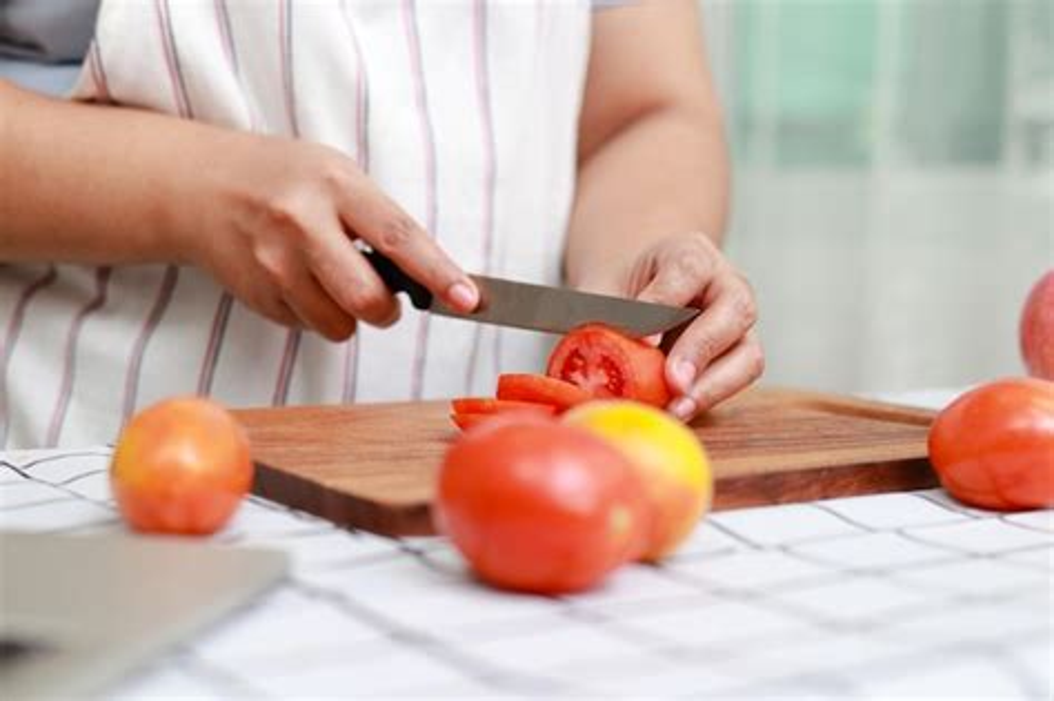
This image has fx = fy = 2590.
The wooden cutting board at pixel (737, 441) from the tomato slice at pixel (610, 366), distance?
Answer: About 8 centimetres.
How much distance separates the camera from the tomato slice at pixel (610, 366)?
Answer: I'd estimate 128 centimetres.
depth of the wooden cutting board
Answer: Close to 125 centimetres.
Compute the depth of the knife in camera coordinates.
Answer: Close to 131 centimetres.
Let me know the depth of the red tomato at pixel (541, 506).
Answer: The camera is 94 centimetres from the red tomato at pixel (541, 506).
Which object, the spot at pixel (459, 81) or the spot at pixel (683, 506), has more distance to the camera?
Answer: My answer is the spot at pixel (459, 81).
Find the real distance, not the image one, between the red tomato at pixel (541, 506) and the knife at pixel (537, 303).
Answer: approx 38 centimetres
